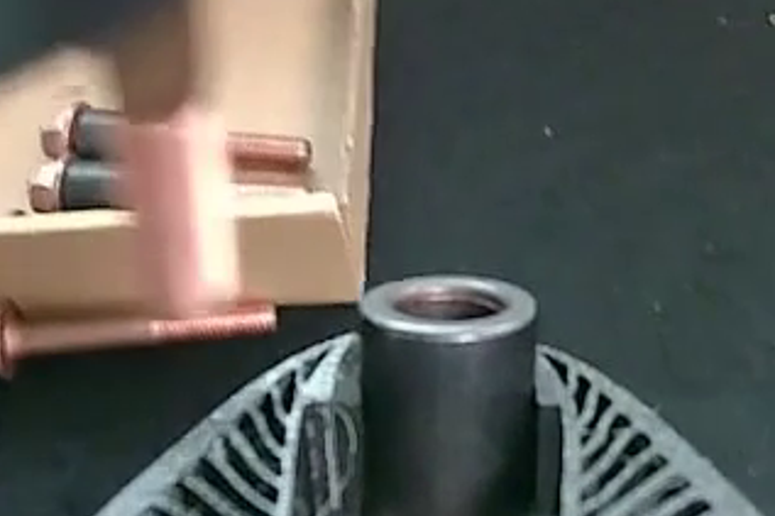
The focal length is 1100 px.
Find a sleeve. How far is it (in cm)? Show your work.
Pixel: (446, 460)
Endpoints: (365, 459), (536, 459)
Size in the image = 536 - 365 = 171 px
Actual size ≈ 2.0 cm
Depth = focal length · actual size / size in the image = 1100 · 2.0 / 171 = 12.9 cm
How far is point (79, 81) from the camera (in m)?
0.35
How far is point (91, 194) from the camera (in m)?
0.30
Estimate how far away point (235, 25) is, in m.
0.37
